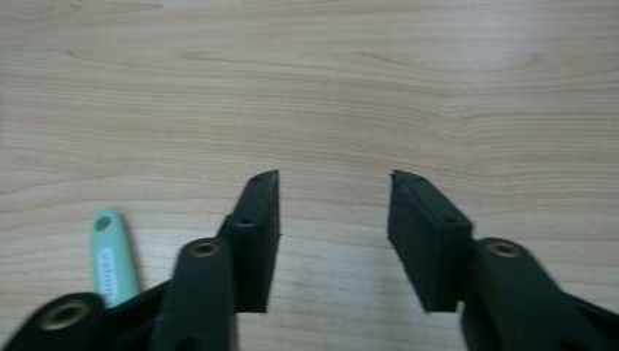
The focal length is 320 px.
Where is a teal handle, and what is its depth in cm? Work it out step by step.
Pixel: (114, 275)
Opposite edges: (92, 262), (130, 253)
Size in pixels = √((130 - 92)² + (262 - 253)²) = 39 px
Physical size ≈ 1.6 cm
Distance from the camera = focal length × physical size / size in pixels = 320 × 1.6 / 39 = 13.1 cm
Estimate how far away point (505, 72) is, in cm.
17.1
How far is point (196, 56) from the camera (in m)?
0.21
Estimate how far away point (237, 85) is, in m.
0.19
